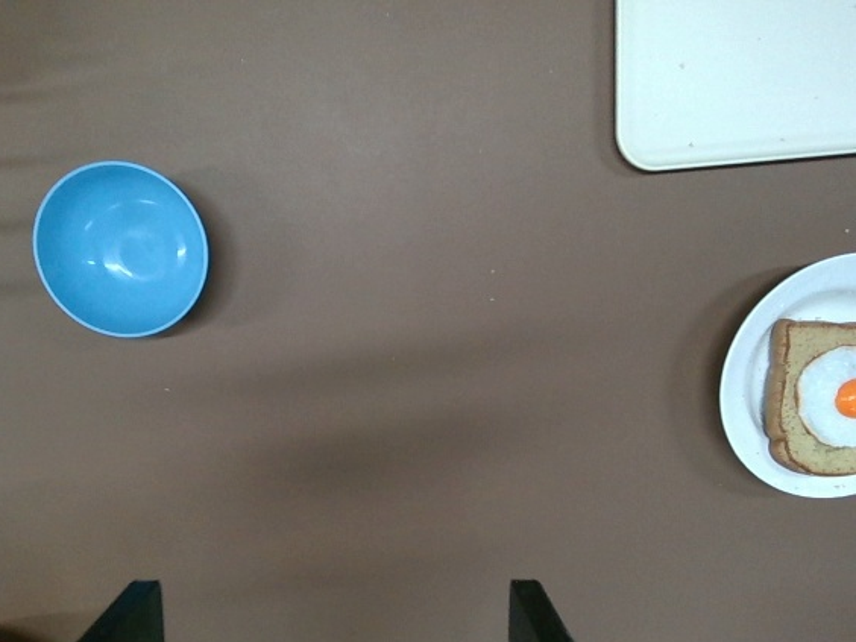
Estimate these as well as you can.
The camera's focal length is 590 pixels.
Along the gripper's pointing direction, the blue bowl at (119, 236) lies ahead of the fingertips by 34.2 cm.
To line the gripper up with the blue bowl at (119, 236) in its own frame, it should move 20.6 cm left and 14.6 cm up.
